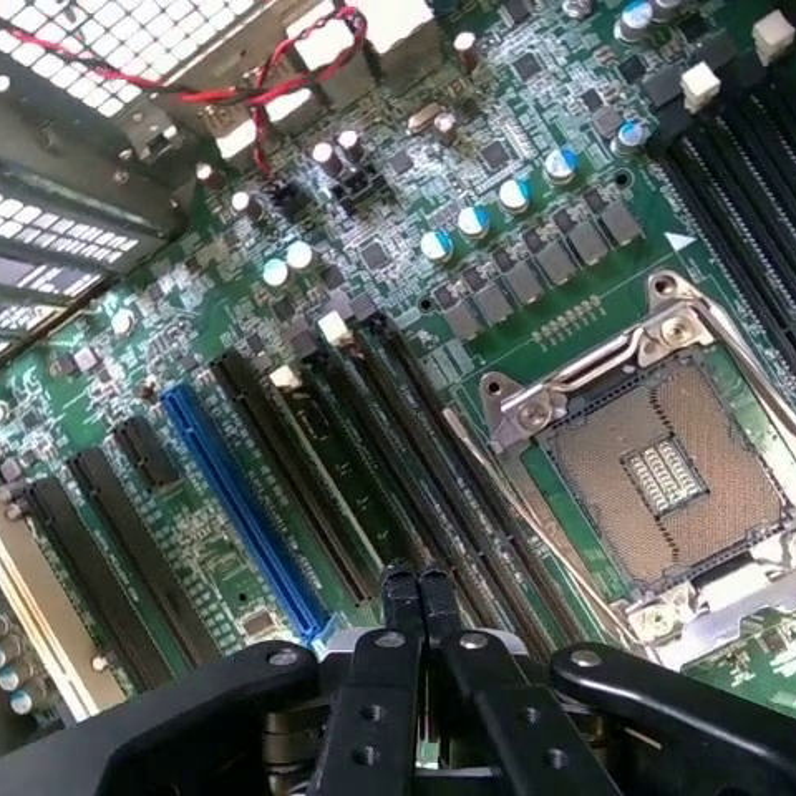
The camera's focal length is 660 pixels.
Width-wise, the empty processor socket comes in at 4.9 cm.
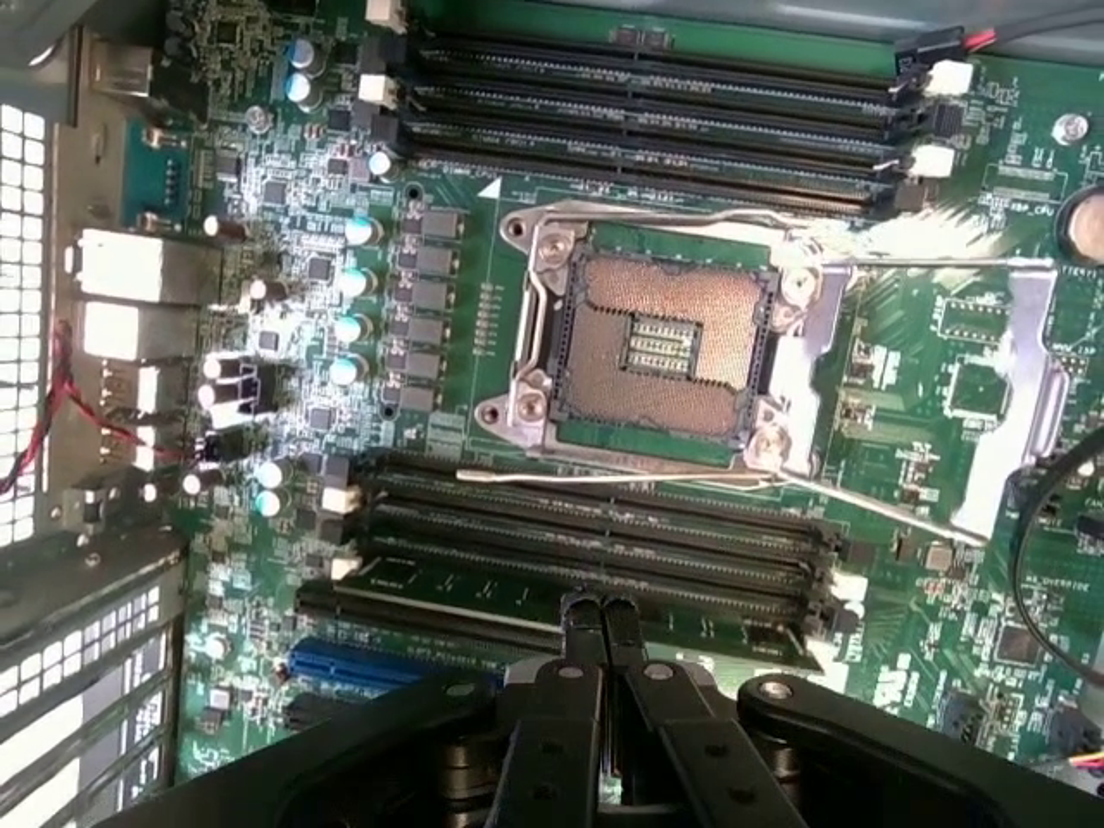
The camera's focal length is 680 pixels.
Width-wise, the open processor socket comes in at 8.4 cm.
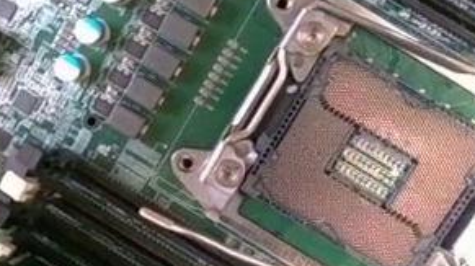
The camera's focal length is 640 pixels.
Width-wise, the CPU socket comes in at 6.0 cm.
